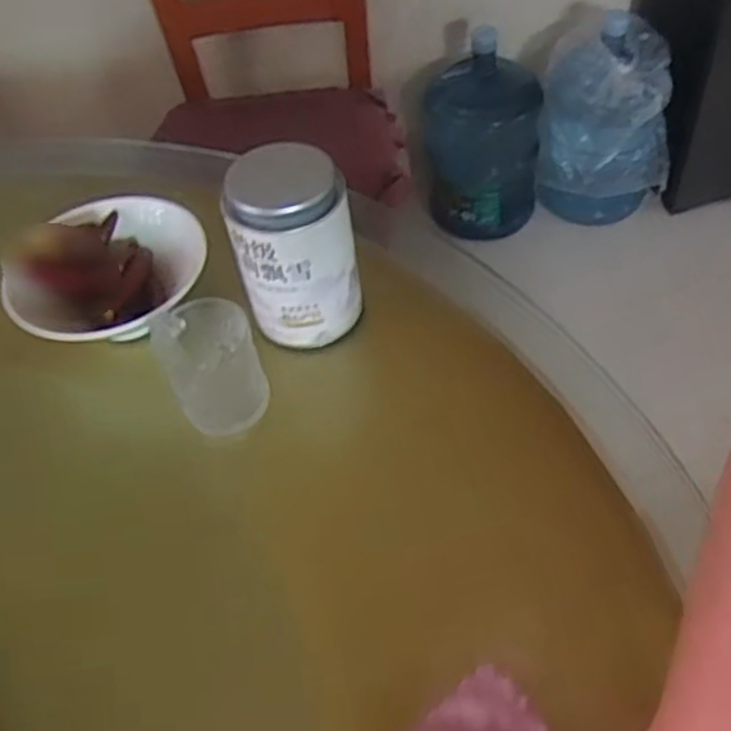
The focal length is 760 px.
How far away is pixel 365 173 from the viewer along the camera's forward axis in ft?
5.754

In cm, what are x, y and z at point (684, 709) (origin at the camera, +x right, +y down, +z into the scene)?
(17.7, 19.0, 41.5)

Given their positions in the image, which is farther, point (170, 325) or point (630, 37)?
point (630, 37)

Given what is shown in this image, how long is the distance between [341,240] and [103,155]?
461mm

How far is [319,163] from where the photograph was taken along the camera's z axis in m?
0.633

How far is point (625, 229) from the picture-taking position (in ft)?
5.801

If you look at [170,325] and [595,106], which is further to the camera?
[595,106]

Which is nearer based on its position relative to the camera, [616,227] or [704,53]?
[704,53]

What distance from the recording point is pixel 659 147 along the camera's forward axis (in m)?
1.560

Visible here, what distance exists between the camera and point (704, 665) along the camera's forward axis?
16.06 inches

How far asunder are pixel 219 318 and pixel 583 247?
4.443 feet

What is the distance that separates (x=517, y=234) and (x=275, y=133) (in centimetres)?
60.9

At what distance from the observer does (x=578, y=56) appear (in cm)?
151.3

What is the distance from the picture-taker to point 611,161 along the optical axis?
5.176 feet

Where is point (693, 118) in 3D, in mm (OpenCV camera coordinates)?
(679, -513, 1519)

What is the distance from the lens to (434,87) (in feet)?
5.173

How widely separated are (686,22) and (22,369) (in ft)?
4.214

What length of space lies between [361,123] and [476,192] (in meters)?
0.300

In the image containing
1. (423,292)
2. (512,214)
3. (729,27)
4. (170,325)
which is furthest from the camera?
(512,214)

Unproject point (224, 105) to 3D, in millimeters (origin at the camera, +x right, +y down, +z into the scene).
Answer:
(-276, -513, 1499)

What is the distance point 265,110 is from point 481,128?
1.471ft

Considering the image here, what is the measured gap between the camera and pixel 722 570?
0.394m

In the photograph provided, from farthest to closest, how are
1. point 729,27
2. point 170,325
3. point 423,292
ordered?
1. point 729,27
2. point 423,292
3. point 170,325
